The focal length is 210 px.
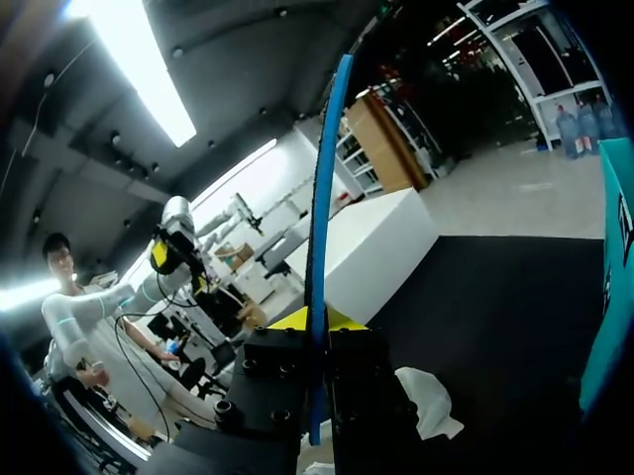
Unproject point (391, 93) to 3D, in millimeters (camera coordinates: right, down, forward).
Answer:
(1113, -2138, 2541)

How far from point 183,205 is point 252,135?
4.923m

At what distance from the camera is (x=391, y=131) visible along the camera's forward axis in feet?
9.255

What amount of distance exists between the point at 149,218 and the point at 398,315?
18.773 feet

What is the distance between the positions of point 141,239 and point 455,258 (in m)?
5.967

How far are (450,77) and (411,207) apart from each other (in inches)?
152.02

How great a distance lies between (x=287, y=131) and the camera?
15.883 ft

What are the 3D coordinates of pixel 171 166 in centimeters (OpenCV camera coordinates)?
(-313.7, -143.2, 352.4)

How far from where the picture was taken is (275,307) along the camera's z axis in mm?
3151

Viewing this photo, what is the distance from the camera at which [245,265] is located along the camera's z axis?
406.3 cm

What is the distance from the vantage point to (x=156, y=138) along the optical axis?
94.99 inches

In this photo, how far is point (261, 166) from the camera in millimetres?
4755

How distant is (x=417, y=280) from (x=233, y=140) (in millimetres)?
5269

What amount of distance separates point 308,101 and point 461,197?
13.324ft

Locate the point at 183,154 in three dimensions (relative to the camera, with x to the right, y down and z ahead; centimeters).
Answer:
(-286.6, -167.6, 356.8)

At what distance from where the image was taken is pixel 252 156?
4.559 metres

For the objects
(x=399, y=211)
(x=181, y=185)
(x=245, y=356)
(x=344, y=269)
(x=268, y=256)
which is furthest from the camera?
(x=181, y=185)

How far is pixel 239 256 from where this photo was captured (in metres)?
4.103

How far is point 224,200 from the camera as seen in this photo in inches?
179.54

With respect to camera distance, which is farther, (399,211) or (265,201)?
(265,201)

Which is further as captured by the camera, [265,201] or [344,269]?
[265,201]

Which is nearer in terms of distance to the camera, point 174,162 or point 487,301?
point 487,301

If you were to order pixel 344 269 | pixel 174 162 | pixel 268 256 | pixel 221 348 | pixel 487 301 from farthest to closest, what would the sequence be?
pixel 174 162, pixel 268 256, pixel 221 348, pixel 344 269, pixel 487 301
